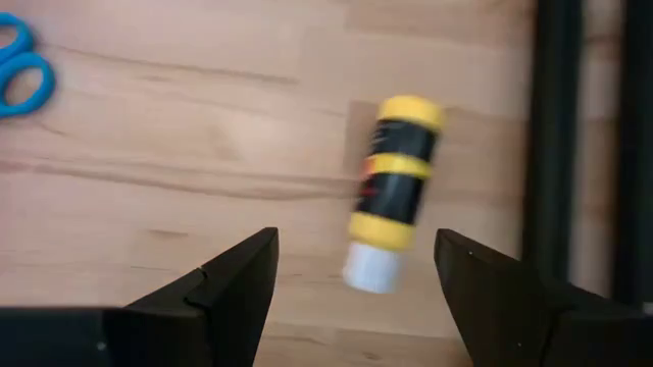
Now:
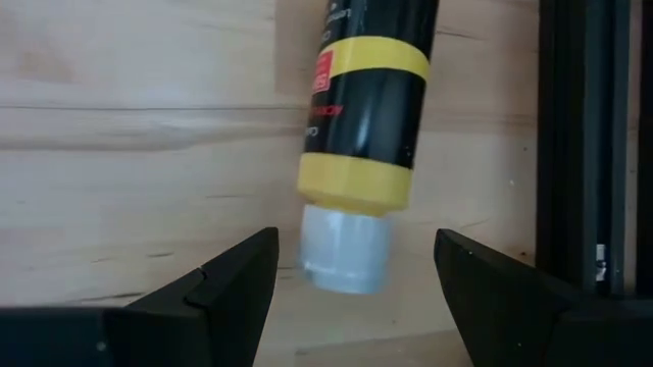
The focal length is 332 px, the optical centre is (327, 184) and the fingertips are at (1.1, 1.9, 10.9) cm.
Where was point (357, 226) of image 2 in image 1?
[380, 255]
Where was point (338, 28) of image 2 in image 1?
[378, 146]
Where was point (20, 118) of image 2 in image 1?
[212, 178]
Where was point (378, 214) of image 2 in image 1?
[393, 250]
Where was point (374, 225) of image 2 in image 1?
[390, 256]
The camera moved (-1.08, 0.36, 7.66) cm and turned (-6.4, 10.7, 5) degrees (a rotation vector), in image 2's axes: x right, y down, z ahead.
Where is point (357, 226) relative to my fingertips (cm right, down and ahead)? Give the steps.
In image 1: (380, 255)
Lens distortion: small
Without the rotation = (380, 255) rotated by (6.4, -10.7, -5) degrees = (321, 214)
Disparity in x = 321 - 357 = -36 px
Pixels from centre = 321 - 327 = -6 px
Depth = (focal length * move right - pixels from centre * move ahead) / disparity = (332 * (-1.08) - (-6) * 7.66) / (-36) = (-358.56 - (-45.96)) / (-36) = -312.6 / (-36) = 8.7 cm
Right of the camera = (x - centre x) * depth / focal length = (357 - 327) * 8.7 / 332 = 0.8 cm
Down from the camera = (y - centre y) * depth / focal length = (226 - 184) * 8.7 / 332 = 1.1 cm
From the fingertips = (right, down, depth) - fingertips = (0.8, 1.1, 8.7) - (1.1, 1.9, 10.9) = (-0.3, -0.8, -2.2) cm
Between the fingers? maybe
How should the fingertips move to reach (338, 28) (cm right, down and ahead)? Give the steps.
In image 1: (378, 146)
Lens distortion: small
Without the rotation = (378, 146) rotated by (6.4, -10.7, -5) degrees = (311, 107)
Disparity in y = 107 - 28 = 79 px
Pixels from centre = 107 - 184 = -77 px
Depth = (focal length * move down - pixels from centre * move ahead) / disparity = (332 * 0.36 - (-77) * 7.66) / 79 = (119.52 - (-589.82)) / 79 = 709.34 / 79 = 9.0 cm
Right of the camera = (x - centre x) * depth / focal length = (338 - 327) * 9.0 / 332 = 0.3 cm
Down from the camera = (y - centre y) * depth / focal length = (28 - 184) * 9.0 / 332 = -4.2 cm
From the fingertips = (right, down, depth) - fingertips = (0.3, -4.2, 9.0) - (1.1, 1.9, 10.9) = (-0.8, -6.1, -1.9) cm
Between the fingers? no
